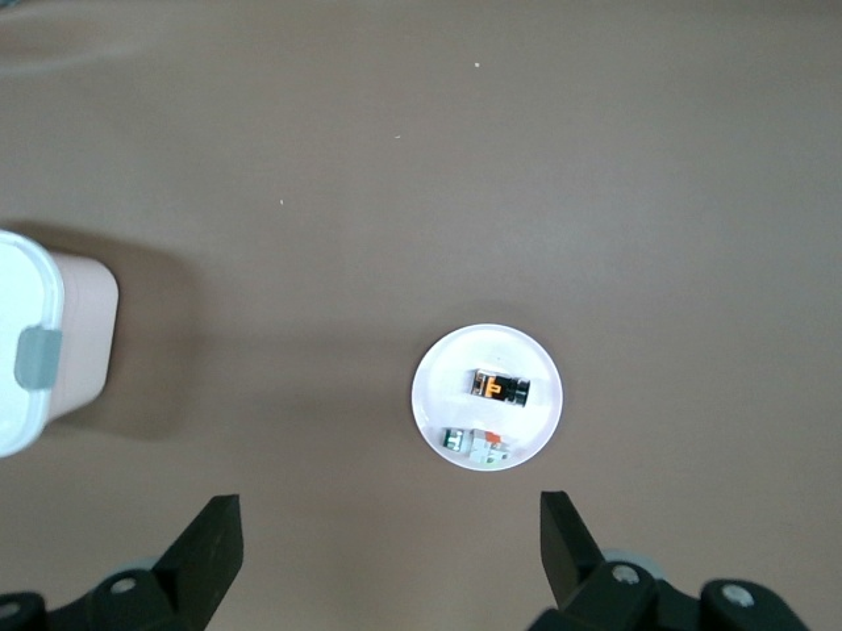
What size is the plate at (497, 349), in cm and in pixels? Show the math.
True size ≈ 18.6 cm
Opposite edges: (412, 397), (562, 397)
Size in the image = 562 − 412 = 150 px
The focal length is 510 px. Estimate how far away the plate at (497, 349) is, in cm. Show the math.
Depth = focal length × true size / size in the image = 510 × 18.6 / 150 = 63.2 cm
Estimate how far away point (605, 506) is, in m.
0.646
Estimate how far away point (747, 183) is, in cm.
60.5
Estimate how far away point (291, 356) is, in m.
0.661
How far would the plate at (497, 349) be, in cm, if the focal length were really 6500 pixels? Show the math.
Depth = focal length × true size / size in the image = 6500 × 18.6 / 150 = 806.0 cm
